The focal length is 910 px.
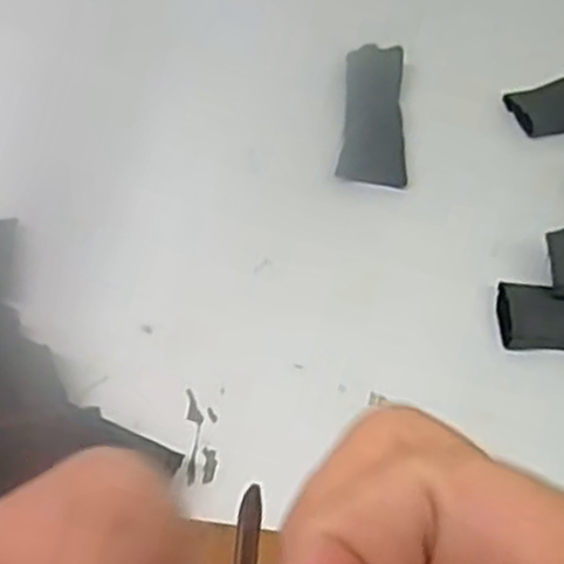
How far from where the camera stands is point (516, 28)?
64.6 centimetres

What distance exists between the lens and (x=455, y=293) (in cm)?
51.2

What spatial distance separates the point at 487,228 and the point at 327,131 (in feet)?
0.39

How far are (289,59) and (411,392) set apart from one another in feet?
0.84

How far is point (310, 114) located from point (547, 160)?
151 millimetres

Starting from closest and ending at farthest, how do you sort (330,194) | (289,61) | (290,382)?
1. (290,382)
2. (330,194)
3. (289,61)

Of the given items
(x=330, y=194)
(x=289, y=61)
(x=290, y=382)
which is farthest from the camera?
(x=289, y=61)

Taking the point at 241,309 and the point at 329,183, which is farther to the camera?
the point at 329,183

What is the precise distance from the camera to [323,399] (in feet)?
1.52

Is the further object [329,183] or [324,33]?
[324,33]

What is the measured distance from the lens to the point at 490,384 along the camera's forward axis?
0.48 m

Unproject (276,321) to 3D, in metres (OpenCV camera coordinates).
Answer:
(-0.003, 0.022, 0.497)

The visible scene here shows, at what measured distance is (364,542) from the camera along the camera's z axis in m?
0.12

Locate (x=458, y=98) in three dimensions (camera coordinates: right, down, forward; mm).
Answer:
(116, -119, 610)

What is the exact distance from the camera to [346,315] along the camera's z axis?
0.50m

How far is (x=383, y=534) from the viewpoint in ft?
0.41

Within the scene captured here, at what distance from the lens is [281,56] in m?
0.62

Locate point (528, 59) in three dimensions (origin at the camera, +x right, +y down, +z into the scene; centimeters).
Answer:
(16.7, -15.0, 63.2)

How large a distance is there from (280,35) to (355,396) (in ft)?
0.93

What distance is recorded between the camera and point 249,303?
0.50m

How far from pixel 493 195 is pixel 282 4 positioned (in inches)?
8.48

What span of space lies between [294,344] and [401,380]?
6.0cm

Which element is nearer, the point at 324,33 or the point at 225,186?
the point at 225,186
